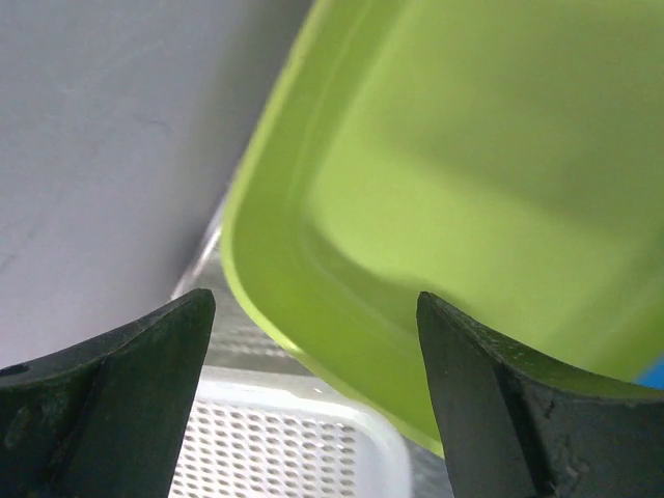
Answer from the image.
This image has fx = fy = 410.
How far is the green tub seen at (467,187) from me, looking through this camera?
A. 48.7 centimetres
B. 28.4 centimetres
B. 28.4 centimetres

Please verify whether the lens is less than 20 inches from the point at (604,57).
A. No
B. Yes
B. Yes

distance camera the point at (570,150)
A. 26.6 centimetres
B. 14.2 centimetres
A. 26.6 centimetres

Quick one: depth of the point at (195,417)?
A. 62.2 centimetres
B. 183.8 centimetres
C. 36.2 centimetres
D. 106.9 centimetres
C. 36.2 centimetres

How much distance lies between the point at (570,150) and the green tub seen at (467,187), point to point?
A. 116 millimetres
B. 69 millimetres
B. 69 millimetres

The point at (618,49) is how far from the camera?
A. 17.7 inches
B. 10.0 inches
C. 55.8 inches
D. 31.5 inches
B. 10.0 inches

